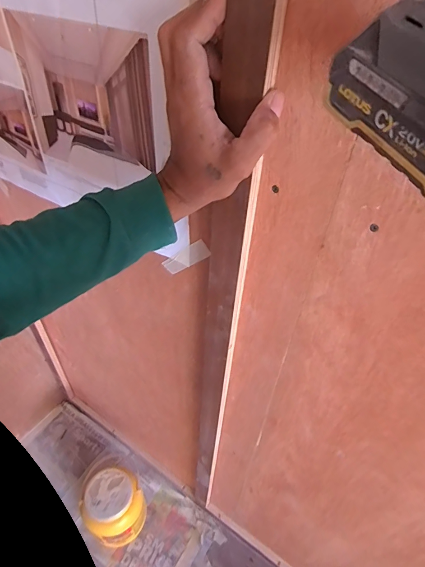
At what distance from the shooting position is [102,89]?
38.5cm

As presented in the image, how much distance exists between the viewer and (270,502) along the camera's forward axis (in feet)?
2.47

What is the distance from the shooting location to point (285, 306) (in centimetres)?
42.1

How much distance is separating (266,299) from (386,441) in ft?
0.81

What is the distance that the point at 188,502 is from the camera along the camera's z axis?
1.03 meters

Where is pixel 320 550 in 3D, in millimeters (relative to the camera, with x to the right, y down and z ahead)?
(232, 573, 750)

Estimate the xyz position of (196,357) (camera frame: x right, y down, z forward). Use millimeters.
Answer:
(-27, 124, 587)

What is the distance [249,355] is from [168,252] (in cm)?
19.1

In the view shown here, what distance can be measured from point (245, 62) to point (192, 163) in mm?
86

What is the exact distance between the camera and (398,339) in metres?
0.36

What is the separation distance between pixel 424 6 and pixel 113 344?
773 millimetres

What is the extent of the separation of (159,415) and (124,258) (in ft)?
2.14

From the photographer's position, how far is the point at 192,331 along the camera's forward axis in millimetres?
557

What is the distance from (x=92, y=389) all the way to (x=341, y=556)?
2.534 ft

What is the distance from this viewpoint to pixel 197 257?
0.46 metres

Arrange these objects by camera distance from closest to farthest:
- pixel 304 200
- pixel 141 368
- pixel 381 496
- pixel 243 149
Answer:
pixel 243 149, pixel 304 200, pixel 381 496, pixel 141 368

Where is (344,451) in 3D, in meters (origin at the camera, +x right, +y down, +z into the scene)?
(0.195, 0.248, 0.516)

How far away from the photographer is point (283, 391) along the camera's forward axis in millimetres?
519

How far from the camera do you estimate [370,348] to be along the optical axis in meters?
0.38

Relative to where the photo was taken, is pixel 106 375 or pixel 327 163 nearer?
pixel 327 163

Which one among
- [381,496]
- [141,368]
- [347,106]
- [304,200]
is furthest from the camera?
[141,368]

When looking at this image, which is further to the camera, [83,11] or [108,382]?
[108,382]

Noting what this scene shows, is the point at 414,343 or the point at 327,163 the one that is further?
the point at 414,343
